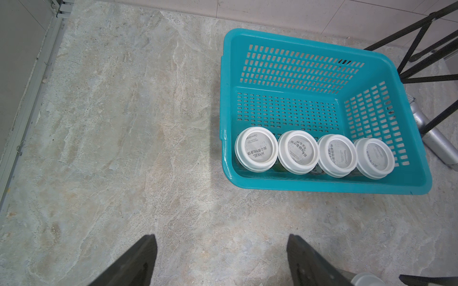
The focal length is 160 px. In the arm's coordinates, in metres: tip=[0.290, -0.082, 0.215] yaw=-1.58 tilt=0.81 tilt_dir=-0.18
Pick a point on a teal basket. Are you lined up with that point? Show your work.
Teal basket: pixel (317, 87)
Going straight down, the gripper lands at: (204, 217)
Error right in the image ~ 0.255 m
Error up in the image ~ 0.263 m
Image right, in the arm's axes = (cos(yaw), sin(yaw)) = (cos(-1.58), sin(-1.58)) = (-0.009, -1.000)
Image up, in the arm's axes = (-sin(yaw), cos(yaw)) = (1.000, -0.009)
Move = error right * image right + error up * image up = 0.255 * (-0.009, -1.000) + 0.263 * (1.000, -0.009) = (0.261, -0.257) m
Goal = tip + move = (0.290, -0.082) + (0.261, -0.257) = (0.551, -0.339) m
Length of the move = sqrt(0.261**2 + (-0.257)**2) = 0.366 m
Lined up (within 0.02 m)? 0.366 >= 0.02, so no
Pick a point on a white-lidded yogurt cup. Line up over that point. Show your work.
White-lidded yogurt cup: pixel (256, 145)
Going straight down, the gripper lands at: (204, 217)
Error right in the image ~ 0.079 m
Error up in the image ~ 0.107 m
Image right, in the arm's axes = (cos(yaw), sin(yaw)) = (cos(-1.58), sin(-1.58)) = (-0.009, -1.000)
Image up, in the arm's axes = (-sin(yaw), cos(yaw)) = (1.000, -0.009)
Move = error right * image right + error up * image up = 0.079 * (-0.009, -1.000) + 0.107 * (1.000, -0.009) = (0.106, -0.080) m
Goal = tip + move = (0.290, -0.082) + (0.106, -0.080) = (0.396, -0.162) m
Length of the move = sqrt(0.106**2 + (-0.080)**2) = 0.133 m
Lined up already (within 0.02 m)? 0.133 >= 0.02, so no
